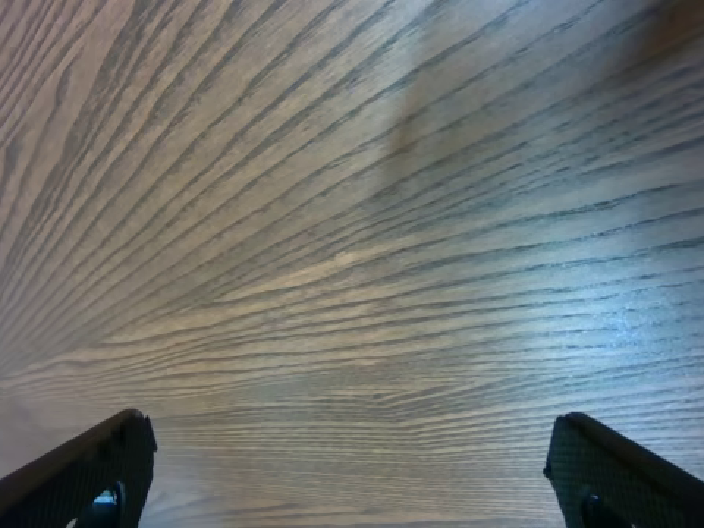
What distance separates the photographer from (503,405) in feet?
0.641

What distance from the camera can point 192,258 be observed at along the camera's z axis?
0.230 meters

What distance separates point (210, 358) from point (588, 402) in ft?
0.642

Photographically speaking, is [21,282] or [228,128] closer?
[228,128]

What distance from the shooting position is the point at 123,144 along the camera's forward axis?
0.678 ft

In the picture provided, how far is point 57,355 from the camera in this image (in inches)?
14.64

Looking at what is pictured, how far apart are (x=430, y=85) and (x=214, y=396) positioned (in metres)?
0.235

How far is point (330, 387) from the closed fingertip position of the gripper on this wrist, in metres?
0.148

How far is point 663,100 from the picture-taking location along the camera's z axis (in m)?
0.116

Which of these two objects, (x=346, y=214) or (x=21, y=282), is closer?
(x=346, y=214)

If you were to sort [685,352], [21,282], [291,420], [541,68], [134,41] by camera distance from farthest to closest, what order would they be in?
[21,282], [291,420], [134,41], [685,352], [541,68]

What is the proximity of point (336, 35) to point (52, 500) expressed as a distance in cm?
13.2

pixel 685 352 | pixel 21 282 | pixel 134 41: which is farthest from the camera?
pixel 21 282

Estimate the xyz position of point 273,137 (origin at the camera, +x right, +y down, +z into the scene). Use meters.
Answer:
(-0.028, -0.046, 0.171)

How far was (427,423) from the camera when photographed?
0.222m

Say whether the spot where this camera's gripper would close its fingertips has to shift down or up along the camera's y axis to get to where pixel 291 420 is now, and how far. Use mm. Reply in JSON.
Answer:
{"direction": "down", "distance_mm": 55}

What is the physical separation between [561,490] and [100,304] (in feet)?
0.935

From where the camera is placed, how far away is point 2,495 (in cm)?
6.0

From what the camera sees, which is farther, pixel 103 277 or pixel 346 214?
pixel 103 277

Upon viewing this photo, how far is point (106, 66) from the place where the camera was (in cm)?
18.7

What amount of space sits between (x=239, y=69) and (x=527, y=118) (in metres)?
0.096

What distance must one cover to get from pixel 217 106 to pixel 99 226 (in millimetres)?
119

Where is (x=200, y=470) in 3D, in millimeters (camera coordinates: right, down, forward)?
(-120, 162, 373)

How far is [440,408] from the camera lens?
8.39 inches

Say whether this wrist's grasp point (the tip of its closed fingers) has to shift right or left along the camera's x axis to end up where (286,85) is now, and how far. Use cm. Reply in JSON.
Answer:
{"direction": "left", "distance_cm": 2.1}

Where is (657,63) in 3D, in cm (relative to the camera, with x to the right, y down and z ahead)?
(7.3, -4.8, 11.2)

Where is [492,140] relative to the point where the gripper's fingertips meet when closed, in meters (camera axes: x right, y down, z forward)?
(0.041, -0.071, 0.044)
